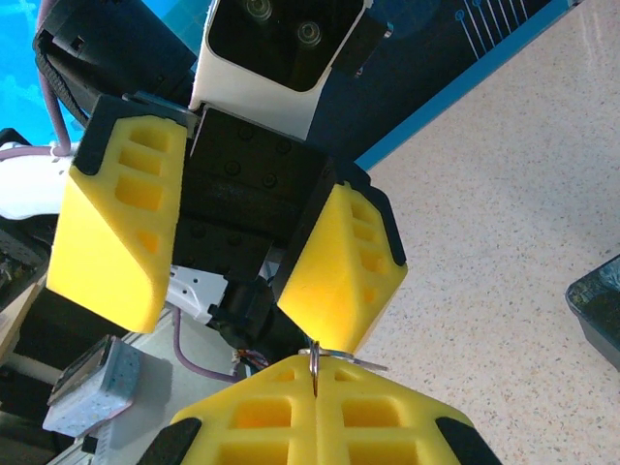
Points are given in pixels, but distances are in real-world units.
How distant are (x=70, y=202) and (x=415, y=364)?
0.416 metres

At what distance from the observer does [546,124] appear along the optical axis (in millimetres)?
525

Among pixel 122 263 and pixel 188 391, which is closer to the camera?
pixel 122 263

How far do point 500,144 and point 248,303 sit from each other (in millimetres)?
428

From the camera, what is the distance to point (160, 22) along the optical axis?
201 mm

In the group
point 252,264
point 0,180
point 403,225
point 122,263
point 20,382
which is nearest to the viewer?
point 122,263

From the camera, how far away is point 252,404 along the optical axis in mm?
72

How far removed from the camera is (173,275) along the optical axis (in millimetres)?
453

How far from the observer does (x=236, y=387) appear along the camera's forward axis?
75mm

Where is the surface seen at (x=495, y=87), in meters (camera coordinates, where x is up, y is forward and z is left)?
(0.254, 0.641, -0.314)

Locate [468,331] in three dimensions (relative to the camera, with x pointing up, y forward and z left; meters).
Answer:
(-0.105, 0.417, -0.173)

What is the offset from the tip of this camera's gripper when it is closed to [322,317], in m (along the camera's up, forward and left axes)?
(0.009, 0.029, -0.002)

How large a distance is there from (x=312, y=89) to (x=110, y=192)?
0.277 feet

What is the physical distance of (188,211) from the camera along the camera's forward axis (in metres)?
0.157

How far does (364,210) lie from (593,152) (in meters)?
0.461

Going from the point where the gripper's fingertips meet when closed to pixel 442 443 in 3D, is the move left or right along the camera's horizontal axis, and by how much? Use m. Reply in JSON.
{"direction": "right", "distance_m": 0.018}

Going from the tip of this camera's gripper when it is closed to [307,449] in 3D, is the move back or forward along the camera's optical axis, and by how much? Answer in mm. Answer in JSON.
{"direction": "back", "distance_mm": 37}

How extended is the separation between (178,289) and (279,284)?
32.5 centimetres

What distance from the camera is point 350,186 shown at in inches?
5.71

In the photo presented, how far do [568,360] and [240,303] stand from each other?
35.0 cm

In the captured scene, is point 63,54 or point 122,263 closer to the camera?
point 122,263

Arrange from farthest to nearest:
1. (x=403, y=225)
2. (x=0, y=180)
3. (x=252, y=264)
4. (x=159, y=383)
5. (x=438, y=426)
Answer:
(x=159, y=383)
(x=403, y=225)
(x=0, y=180)
(x=252, y=264)
(x=438, y=426)

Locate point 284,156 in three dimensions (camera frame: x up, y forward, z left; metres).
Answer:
(0.033, 0.155, 0.011)

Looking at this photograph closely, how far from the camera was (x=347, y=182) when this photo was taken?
145 mm

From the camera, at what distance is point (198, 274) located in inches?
18.16

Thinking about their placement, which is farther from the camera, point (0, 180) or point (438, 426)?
point (0, 180)

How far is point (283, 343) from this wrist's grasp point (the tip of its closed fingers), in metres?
0.445
